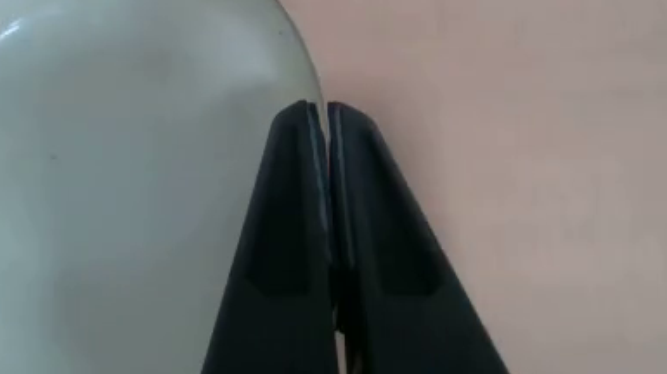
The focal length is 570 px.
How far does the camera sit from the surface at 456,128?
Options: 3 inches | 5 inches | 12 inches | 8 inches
8 inches
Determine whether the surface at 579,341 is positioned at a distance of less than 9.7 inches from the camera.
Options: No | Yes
Yes
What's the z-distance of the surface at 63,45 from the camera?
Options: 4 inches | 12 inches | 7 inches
7 inches
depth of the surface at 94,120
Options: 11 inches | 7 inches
7 inches
